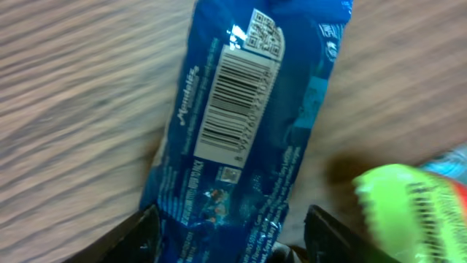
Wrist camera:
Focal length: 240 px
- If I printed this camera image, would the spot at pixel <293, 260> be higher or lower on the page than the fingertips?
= lower
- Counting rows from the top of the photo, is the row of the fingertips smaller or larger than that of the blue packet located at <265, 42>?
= larger
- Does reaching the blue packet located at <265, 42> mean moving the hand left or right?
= right
